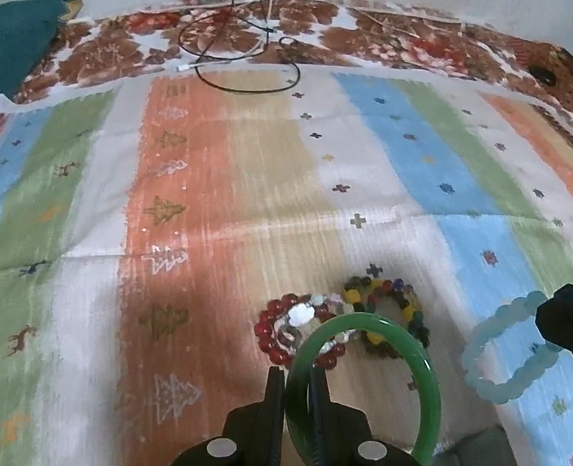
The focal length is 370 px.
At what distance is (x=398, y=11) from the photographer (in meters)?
0.86

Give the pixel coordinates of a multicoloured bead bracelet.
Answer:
(390, 314)

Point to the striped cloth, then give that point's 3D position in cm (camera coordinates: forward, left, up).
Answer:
[228, 195], at (38.8, 6.1, 4.1)

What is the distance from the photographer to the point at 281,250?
1.120 ft

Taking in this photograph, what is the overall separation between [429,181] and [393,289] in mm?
186

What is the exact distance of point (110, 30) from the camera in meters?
0.72

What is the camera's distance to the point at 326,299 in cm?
30.7

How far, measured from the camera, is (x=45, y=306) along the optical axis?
0.28m

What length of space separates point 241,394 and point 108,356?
110mm

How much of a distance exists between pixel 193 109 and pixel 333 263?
329 millimetres

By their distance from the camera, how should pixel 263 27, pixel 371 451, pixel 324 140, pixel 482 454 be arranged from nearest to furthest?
1. pixel 371 451
2. pixel 482 454
3. pixel 324 140
4. pixel 263 27

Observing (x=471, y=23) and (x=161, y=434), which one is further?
(x=471, y=23)

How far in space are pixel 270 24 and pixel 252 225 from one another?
63.0 centimetres

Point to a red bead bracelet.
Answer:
(289,332)

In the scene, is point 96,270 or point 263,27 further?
point 263,27

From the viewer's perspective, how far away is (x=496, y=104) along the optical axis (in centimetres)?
67.1

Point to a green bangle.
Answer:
(428, 391)

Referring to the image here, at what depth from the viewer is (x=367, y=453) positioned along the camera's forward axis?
2.73 inches

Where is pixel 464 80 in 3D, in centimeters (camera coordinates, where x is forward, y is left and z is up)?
(73.4, -40.3, 37.0)

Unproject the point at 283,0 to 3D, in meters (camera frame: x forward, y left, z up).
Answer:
(0.814, 0.011, 0.607)

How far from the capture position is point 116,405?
8.78 inches
